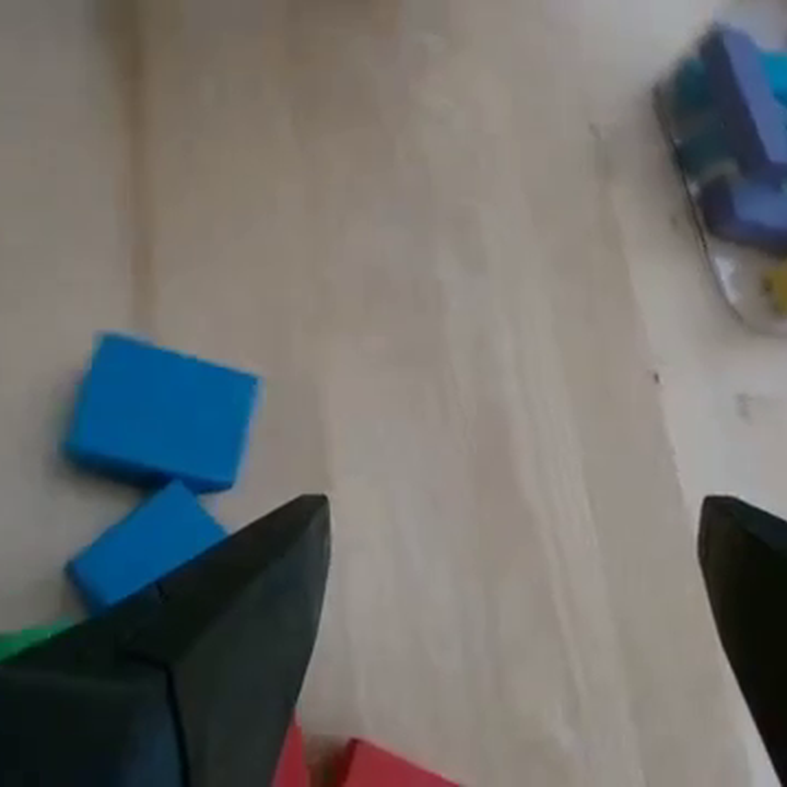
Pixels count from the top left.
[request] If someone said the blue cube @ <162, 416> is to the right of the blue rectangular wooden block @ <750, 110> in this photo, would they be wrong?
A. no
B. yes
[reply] B. yes
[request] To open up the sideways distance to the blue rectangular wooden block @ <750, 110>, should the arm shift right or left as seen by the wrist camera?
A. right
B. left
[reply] B. left
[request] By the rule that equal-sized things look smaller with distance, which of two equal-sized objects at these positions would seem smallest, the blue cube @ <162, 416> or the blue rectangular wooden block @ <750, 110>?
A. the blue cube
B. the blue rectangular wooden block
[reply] B. the blue rectangular wooden block
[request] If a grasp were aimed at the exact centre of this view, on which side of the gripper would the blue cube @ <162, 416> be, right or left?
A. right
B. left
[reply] B. left
